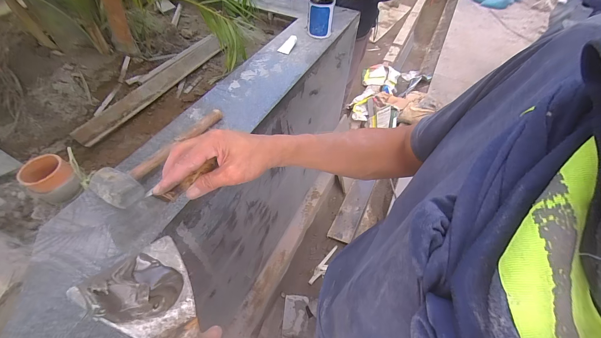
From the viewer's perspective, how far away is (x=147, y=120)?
2.791 ft

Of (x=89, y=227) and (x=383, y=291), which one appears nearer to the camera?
(x=383, y=291)

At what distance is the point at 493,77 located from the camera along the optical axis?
0.23m

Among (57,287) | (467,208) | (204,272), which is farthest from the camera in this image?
(204,272)

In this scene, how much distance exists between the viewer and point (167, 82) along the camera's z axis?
96.1 centimetres

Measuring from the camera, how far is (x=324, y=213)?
78.82 inches

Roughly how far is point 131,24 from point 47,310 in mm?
893

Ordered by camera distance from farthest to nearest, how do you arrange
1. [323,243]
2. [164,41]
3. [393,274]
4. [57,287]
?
[323,243], [164,41], [57,287], [393,274]

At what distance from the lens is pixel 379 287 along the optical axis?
0.19 metres

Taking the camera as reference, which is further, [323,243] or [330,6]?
[323,243]

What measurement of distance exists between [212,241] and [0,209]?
475mm

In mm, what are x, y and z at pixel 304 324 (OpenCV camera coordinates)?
(25, 899, 1487)

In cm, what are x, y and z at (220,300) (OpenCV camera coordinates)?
(-38.7, 63.5, 124.8)

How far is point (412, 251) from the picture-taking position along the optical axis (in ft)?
0.51

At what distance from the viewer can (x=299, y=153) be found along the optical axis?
0.37 m

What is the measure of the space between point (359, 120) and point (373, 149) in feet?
6.50

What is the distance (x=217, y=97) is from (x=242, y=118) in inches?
4.31

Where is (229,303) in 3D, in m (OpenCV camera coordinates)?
(-0.352, 0.669, 1.278)

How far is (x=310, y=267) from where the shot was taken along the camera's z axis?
1712mm

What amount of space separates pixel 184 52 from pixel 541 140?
1.16 meters

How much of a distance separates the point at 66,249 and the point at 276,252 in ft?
3.56

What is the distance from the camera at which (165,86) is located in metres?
0.96
